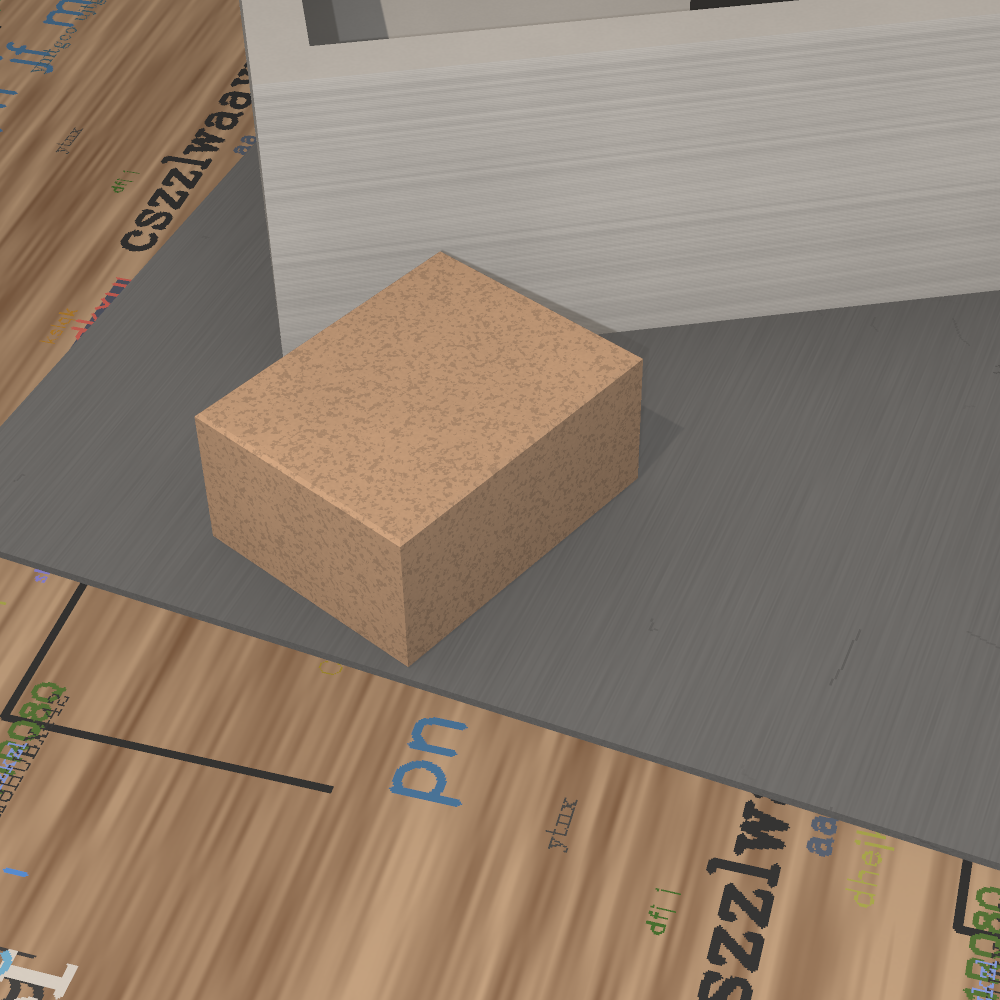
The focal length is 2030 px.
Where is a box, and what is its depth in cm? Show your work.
Position in the image: (421, 452)
Edges: (266, 570), (570, 320)
Size in pixels = √((570 - 266)² + (570 - 320)²) = 394 px
Real size ≈ 8.1 cm
Depth = focal length × real size / size in pixels = 2030 × 8.1 / 394 = 41.7 cm
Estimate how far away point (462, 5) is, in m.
0.58
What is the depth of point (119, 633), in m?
0.41
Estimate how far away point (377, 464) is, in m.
0.39
